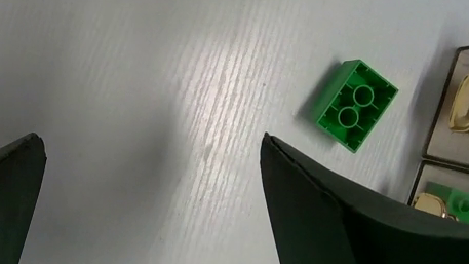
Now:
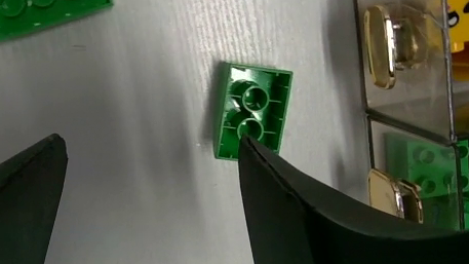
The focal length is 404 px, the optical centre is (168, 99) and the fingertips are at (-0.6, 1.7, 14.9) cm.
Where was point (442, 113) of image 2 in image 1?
out of view
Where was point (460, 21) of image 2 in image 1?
out of view
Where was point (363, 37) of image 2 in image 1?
[448, 98]
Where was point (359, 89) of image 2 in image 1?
[425, 138]
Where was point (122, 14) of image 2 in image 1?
out of view
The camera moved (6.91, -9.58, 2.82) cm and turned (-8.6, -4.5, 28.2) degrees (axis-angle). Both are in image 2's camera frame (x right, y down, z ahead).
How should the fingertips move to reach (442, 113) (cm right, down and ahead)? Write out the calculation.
In image 1: out of view, so can't triangulate
Depth ≈ 15.8 cm
Right of the camera ≈ 10.9 cm
Down from the camera ≈ 0.6 cm
From the fingertips = (right, down, depth) − fingertips = (10.9, 0.6, 15.8) − (-0.6, 1.7, 14.9) = (11.5, -1.1, 0.9) cm
Between the fingers? no
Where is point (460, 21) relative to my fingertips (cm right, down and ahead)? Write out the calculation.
In image 1: out of view, so can't triangulate
Depth ≈ 15.9 cm
Right of the camera ≈ 11.7 cm
Down from the camera ≈ -3.1 cm
From the fingertips = (right, down, depth) − fingertips = (11.7, -3.1, 15.9) − (-0.6, 1.7, 14.9) = (12.3, -4.8, 1.0) cm
Between the fingers? no
